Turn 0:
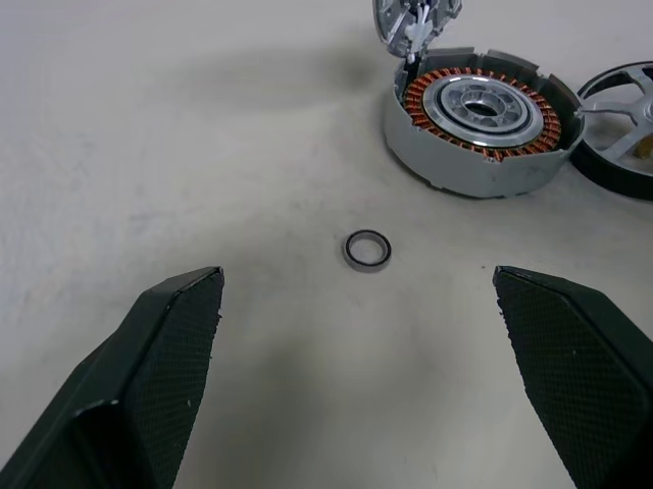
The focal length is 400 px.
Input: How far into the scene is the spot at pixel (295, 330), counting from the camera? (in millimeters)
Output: 146
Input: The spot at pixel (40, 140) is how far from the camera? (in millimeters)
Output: 197
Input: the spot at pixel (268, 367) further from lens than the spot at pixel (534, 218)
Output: No.
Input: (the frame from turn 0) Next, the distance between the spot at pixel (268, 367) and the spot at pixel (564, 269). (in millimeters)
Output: 128
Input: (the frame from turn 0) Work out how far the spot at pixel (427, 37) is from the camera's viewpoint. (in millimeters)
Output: 206
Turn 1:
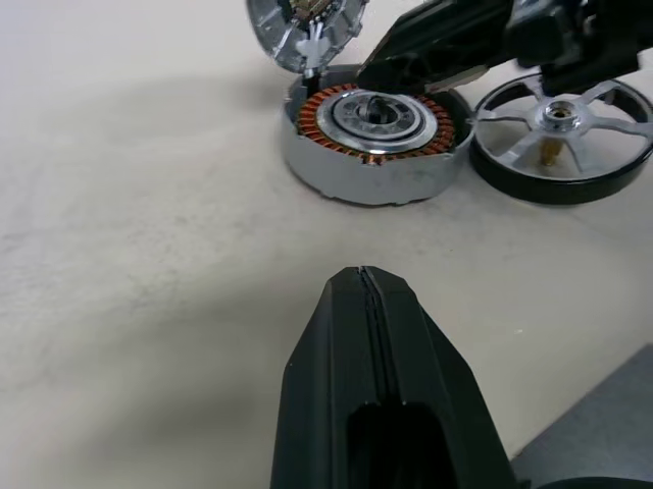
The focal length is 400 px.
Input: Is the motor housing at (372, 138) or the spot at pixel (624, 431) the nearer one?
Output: spot at pixel (624, 431)
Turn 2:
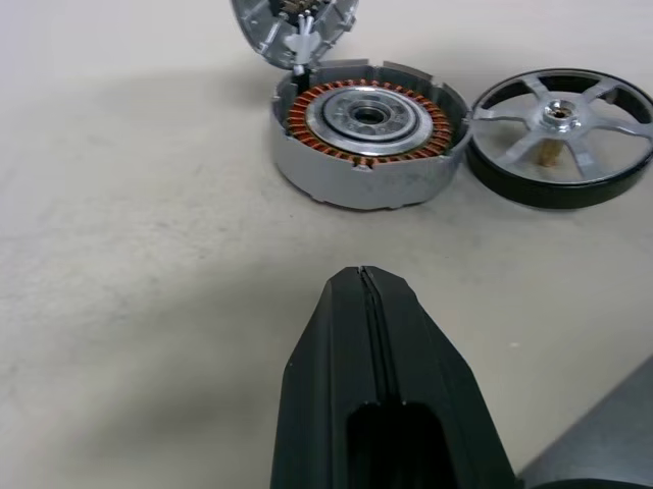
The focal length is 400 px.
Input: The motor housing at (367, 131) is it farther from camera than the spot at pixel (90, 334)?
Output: Yes.
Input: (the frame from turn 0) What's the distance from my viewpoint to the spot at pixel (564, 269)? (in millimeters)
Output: 168
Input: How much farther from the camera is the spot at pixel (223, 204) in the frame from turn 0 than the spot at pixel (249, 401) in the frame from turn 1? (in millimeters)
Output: 57
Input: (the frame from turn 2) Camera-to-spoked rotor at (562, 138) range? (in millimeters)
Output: 184
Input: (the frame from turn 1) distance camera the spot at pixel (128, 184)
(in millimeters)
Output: 189
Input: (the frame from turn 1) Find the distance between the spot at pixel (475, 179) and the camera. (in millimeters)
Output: 203
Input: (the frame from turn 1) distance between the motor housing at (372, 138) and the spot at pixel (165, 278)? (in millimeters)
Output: 107
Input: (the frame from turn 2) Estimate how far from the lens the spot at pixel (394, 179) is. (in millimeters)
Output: 164
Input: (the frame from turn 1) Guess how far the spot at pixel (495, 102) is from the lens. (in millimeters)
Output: 221
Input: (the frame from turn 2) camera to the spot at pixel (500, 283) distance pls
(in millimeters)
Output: 155
